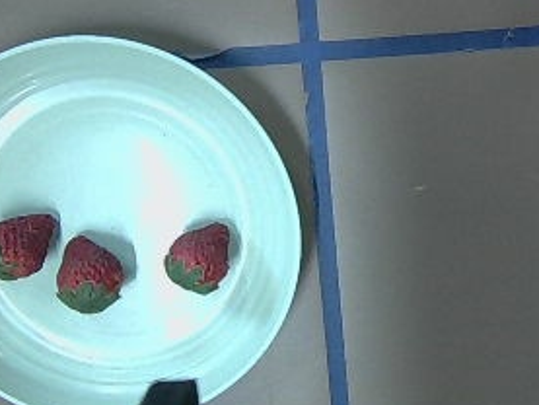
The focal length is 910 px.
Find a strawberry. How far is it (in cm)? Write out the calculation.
Position in the image: (12, 250)
Edges: (16, 217), (16, 279)
Apparent size = 279 - 217 = 62 px
Actual size ≈ 3.0 cm
Depth = focal length × actual size / apparent size = 910 × 3.0 / 62 = 44.0 cm
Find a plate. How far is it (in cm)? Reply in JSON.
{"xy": [104, 133], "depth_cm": 45.4}
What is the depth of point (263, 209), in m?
0.456
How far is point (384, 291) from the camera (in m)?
0.477
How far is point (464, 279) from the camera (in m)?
0.476
